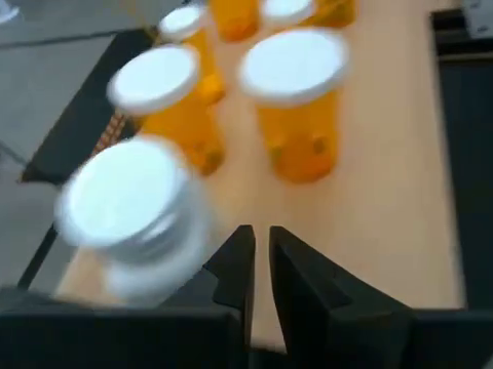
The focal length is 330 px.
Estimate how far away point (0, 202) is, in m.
1.84
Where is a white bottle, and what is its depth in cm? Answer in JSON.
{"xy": [130, 210], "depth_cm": 9.8}
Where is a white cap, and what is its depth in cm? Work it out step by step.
Location: (293, 67)
Edge pixels: (238, 78), (347, 56)
Span in the image = sqrt((347 - 238)^2 + (78 - 56)^2) = 111 px
Physical span: about 4.5 cm
Depth = focal length * physical span / span in the image = 330 * 4.5 / 111 = 13.4 cm
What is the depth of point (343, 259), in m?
0.14
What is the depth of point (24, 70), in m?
2.75
